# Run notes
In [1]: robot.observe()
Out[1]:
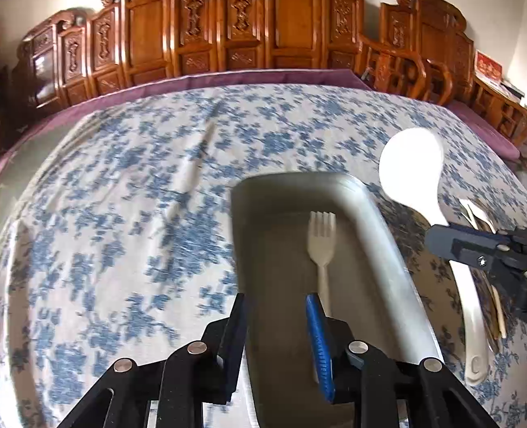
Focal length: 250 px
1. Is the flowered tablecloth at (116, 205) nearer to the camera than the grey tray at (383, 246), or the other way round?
grey tray
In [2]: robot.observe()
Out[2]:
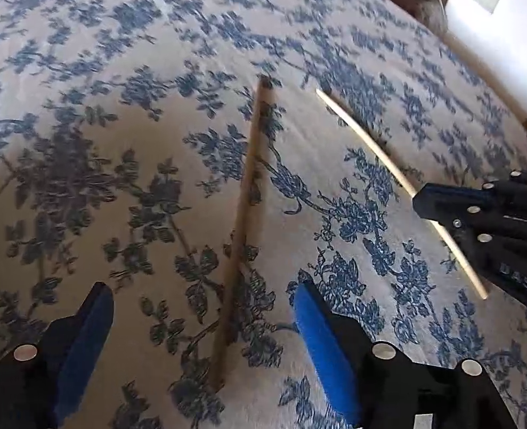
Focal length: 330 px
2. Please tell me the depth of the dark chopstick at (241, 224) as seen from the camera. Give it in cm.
17.4
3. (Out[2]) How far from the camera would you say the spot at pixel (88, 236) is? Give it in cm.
15.3
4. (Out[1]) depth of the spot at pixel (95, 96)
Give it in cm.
100.4
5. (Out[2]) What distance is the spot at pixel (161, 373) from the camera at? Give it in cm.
13.2
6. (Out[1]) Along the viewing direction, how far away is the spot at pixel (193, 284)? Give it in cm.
20.5
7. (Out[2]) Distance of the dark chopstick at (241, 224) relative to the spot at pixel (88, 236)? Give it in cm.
8.1
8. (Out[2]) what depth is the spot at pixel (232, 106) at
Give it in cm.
21.3
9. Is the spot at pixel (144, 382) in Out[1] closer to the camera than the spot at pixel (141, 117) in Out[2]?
Yes.
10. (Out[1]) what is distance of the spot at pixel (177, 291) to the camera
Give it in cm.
19.9
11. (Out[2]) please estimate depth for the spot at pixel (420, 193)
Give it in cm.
19.5
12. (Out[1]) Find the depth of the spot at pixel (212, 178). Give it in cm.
30.1
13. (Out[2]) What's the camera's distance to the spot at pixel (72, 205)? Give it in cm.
15.9
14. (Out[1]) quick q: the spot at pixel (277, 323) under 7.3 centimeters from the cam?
No.
